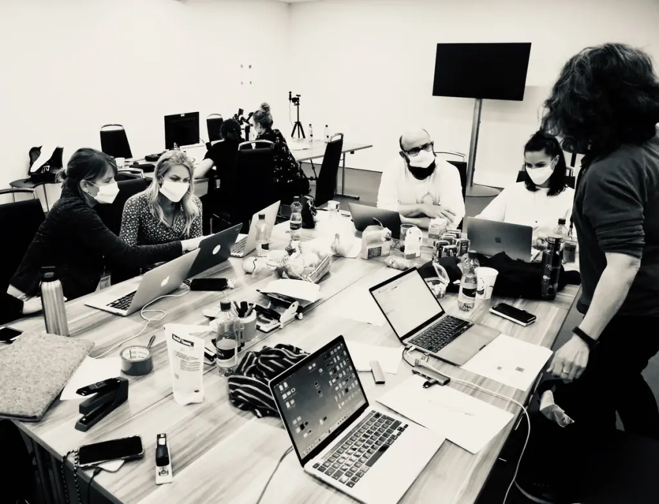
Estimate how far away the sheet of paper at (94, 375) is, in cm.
158.1
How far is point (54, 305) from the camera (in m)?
1.72
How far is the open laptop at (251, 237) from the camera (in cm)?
273.6
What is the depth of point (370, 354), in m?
1.74
